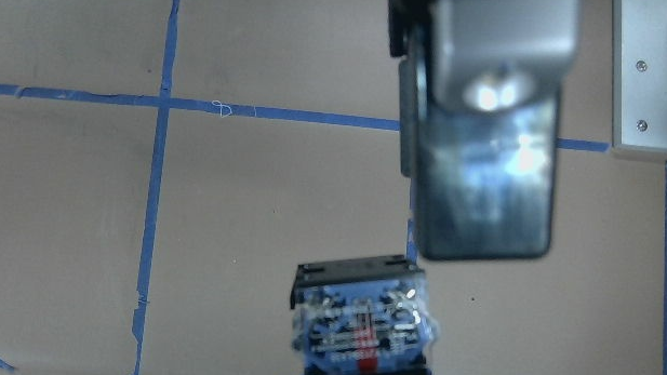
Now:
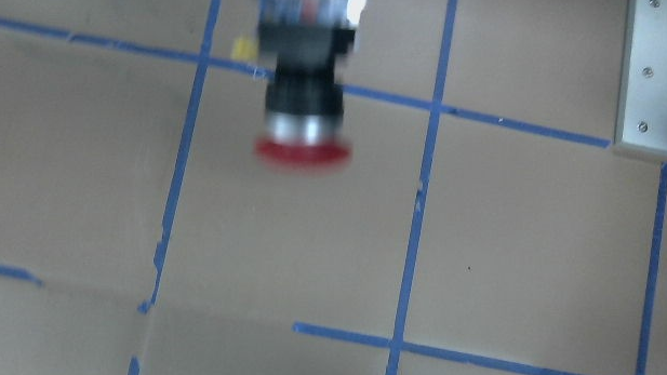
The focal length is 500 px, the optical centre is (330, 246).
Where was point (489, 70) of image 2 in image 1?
hidden
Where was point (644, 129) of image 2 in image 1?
[644, 127]
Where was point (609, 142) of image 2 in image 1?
[607, 145]
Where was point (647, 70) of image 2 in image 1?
[640, 64]
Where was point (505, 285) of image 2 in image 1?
[514, 313]
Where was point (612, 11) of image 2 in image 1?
[597, 4]
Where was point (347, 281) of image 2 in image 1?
hidden
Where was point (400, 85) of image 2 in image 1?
[379, 109]
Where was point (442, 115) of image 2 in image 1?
hidden
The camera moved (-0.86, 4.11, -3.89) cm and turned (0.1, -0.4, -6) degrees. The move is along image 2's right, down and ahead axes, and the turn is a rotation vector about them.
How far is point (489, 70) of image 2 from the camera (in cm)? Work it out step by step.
Match in image 1: hidden, so can't triangulate
Depth by eye ≈ 52.3 cm
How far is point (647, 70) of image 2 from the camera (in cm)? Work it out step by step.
Match in image 1: (640, 64)
Lens distortion: small
Without the rotation = (640, 64) rotated by (-0.1, 0.4, 6) degrees = (662, 98)
Parallax in y = 98 - 70 = 28 px
Pixels from centre = 98 - 246 = -148 px
Depth = (focal length · move down - pixels from centre · move ahead) / parallax = (500 · 4.11 - (-148) · (-3.89)) / 28 = (2055 - 575.72) / 28 = 1479.28 / 28 = 52.8 cm
